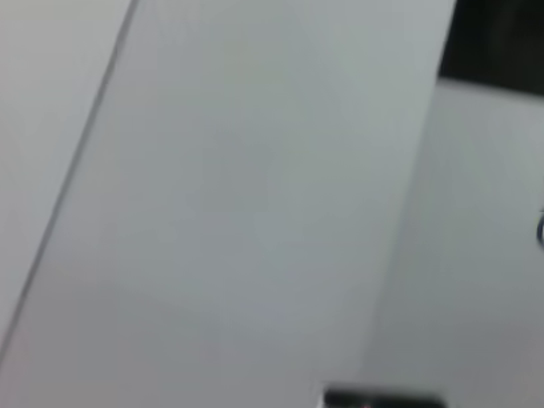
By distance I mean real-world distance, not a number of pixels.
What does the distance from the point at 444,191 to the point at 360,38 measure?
56.7cm

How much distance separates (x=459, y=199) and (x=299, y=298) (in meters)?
0.68

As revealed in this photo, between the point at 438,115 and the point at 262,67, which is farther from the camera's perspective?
the point at 438,115

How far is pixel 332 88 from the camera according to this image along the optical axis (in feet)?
3.29

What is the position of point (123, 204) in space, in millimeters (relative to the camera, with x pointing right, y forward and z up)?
(-173, 947, -1)

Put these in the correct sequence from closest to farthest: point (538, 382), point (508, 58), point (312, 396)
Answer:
point (312, 396), point (538, 382), point (508, 58)

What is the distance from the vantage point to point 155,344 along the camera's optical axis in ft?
2.97

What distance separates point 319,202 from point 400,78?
0.19m

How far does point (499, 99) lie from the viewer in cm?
158.4

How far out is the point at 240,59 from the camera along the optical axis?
100.8 cm

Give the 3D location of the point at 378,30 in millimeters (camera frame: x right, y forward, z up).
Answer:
(134, 1027, 221)

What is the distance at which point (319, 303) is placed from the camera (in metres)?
0.93

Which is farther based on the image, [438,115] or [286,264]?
[438,115]

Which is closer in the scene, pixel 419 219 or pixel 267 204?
pixel 267 204

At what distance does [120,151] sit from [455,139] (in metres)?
0.79

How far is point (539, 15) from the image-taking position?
398.0cm

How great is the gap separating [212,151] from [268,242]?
0.427 feet

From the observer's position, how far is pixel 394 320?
144.3cm

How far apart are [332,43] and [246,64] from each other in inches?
4.46

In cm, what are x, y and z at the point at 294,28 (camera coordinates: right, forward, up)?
(2.8, 102.2, 22.2)

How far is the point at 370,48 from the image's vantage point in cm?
101.9

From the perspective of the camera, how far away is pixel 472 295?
1.46m

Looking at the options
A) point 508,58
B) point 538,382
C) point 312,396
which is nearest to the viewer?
point 312,396
